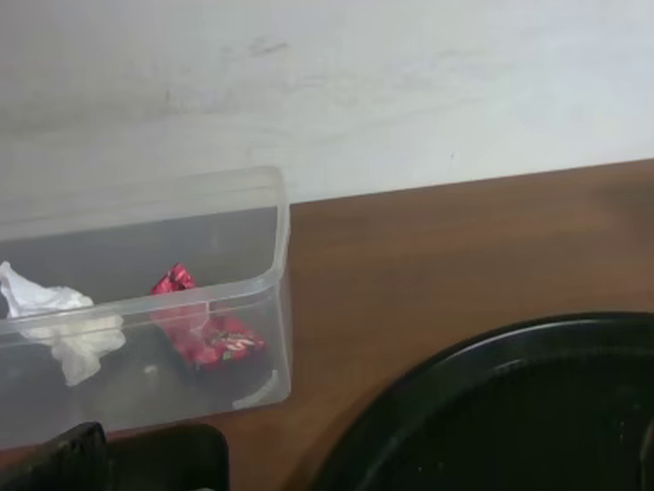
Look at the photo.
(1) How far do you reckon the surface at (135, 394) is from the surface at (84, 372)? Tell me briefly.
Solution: ~1.2 in
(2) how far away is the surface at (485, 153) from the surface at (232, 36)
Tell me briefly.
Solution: It's about 11.7 in.
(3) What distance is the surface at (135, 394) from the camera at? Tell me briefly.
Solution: 12.9 in, roughly.
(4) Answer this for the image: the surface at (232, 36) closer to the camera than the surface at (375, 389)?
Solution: No.
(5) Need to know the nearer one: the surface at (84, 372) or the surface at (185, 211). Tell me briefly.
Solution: Pretty sure it's the surface at (84, 372).
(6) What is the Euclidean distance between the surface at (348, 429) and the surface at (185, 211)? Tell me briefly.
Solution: My estimate is 9.7 in.
